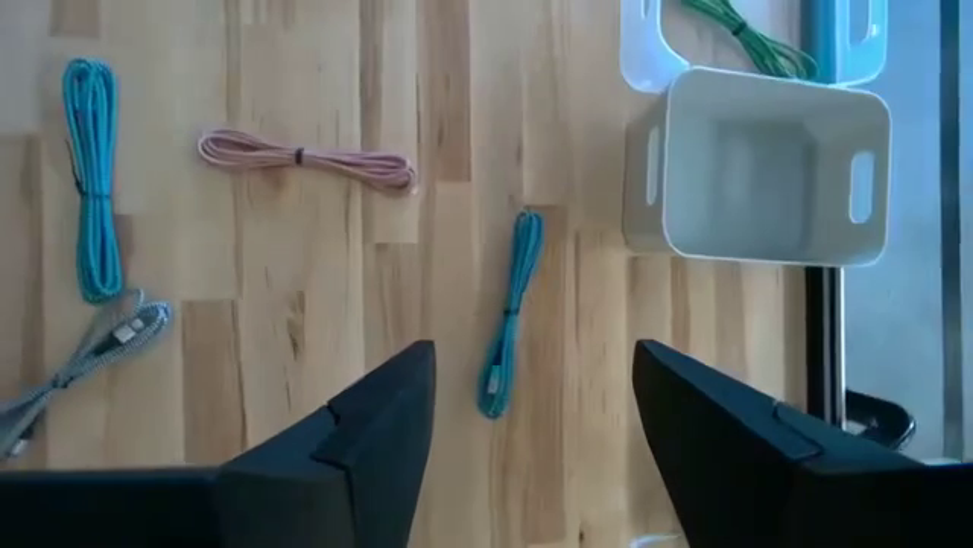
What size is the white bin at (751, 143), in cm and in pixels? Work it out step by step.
Physical size: about 20.7 cm
Opposite edges: (627, 157), (888, 174)
Apparent size = sqrt((888 - 627)^2 + (174 - 157)^2) = 262 px
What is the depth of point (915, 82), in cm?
152.6
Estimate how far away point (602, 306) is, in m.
0.431
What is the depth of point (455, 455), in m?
0.407
